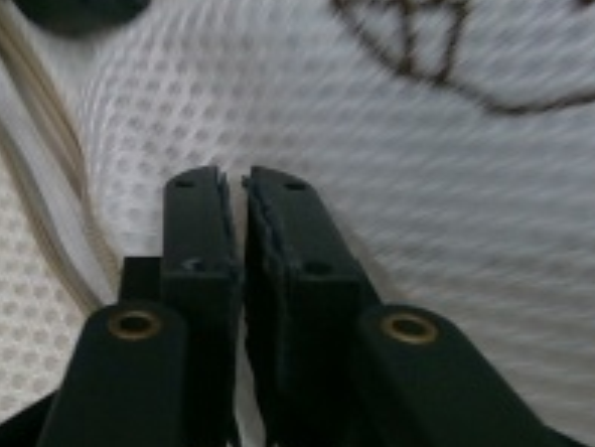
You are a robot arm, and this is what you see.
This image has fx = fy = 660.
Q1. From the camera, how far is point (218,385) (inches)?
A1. It's about 3.0 in away.

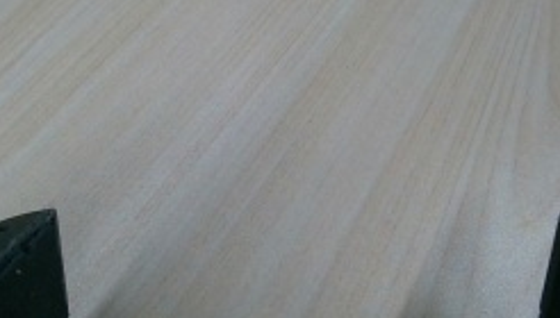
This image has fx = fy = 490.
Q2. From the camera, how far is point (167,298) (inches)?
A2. It's about 4.2 in away.

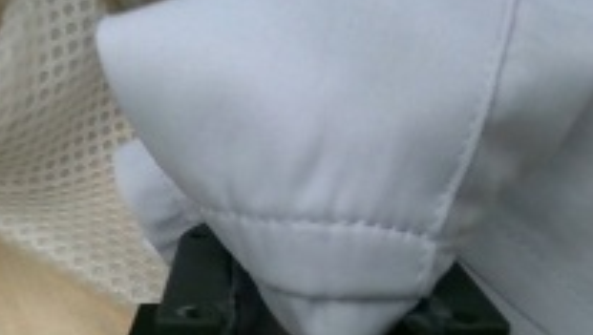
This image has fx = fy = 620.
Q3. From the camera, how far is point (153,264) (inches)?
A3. It's about 5.4 in away.

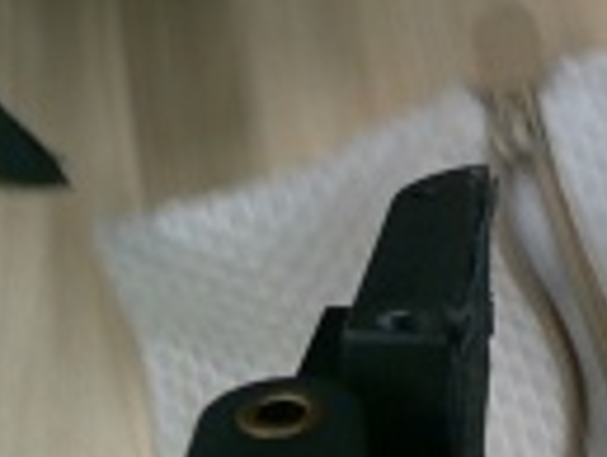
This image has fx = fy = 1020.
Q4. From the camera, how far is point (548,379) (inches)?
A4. It's about 6.3 in away.

